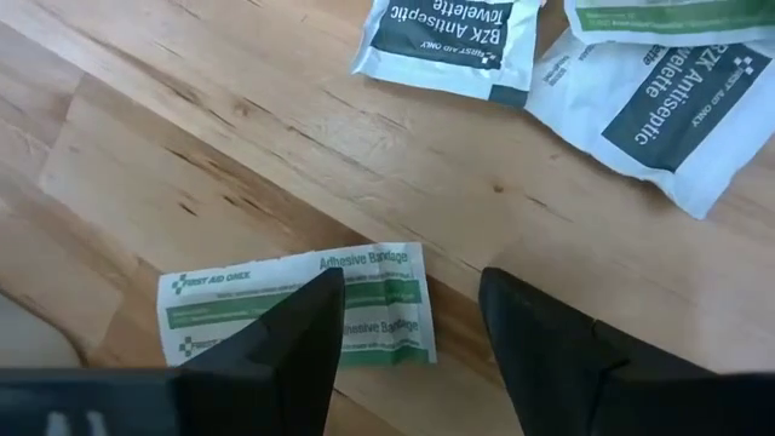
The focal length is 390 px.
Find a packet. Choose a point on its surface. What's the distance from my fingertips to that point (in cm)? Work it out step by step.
Where the fingertips would meet: pixel (426, 289), depth ≈ 11.0 cm
Packet: pixel (453, 46), depth ≈ 9.7 cm
Forward = object depth − fingertip depth = 9.7 − 11.0 = -1.3 cm
Right of the fingertips ≈ 0.6 cm
Down from the fingertips ≈ -6.2 cm
Total distance = √(forward² + right² + down²) = √((-1.3)² + 0.6² + (-6.2)²) = 6.4 cm
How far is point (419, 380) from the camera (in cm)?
11.0
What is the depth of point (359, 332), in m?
0.107
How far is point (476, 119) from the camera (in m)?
0.103
